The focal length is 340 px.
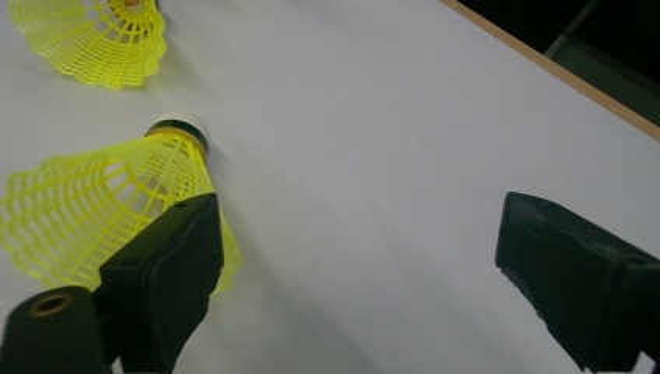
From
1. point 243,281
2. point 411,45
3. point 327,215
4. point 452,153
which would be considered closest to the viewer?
point 243,281

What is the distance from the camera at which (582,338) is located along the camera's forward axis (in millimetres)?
69

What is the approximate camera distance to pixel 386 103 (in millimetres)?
234

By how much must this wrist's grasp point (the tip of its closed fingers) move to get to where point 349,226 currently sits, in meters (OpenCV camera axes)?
(0.001, 0.013, 0.051)

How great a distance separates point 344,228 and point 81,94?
0.149 meters

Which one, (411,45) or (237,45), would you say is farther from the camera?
(411,45)

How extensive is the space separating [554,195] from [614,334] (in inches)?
7.20

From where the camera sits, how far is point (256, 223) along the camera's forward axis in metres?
0.152

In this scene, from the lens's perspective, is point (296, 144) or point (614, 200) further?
point (614, 200)

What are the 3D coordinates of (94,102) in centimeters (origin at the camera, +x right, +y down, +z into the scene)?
(-11.9, -4.3, 17.0)

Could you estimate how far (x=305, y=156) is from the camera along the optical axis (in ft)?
0.604

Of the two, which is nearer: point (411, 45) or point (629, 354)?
point (629, 354)

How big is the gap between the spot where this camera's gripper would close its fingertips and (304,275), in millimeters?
47

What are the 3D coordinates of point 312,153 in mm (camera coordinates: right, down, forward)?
(-10, -18, 187)

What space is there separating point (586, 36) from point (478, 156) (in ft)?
4.874

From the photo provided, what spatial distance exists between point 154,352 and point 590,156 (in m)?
0.311

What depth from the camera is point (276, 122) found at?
194 millimetres

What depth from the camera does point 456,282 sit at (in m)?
0.160

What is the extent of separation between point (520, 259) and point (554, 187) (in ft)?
0.560

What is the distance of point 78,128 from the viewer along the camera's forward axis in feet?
0.518

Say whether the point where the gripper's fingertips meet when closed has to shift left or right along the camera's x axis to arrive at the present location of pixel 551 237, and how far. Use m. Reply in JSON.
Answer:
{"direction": "right", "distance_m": 0.043}

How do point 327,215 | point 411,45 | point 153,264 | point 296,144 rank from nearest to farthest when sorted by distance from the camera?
point 153,264
point 327,215
point 296,144
point 411,45

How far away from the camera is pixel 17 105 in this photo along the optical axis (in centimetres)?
15.7

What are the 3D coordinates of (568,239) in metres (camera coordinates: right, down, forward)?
(0.052, 0.011, 0.073)

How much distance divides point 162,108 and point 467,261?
0.580 feet

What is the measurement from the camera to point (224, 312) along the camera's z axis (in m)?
0.126

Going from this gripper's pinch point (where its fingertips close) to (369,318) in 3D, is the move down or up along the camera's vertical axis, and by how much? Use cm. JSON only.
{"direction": "down", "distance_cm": 4.7}
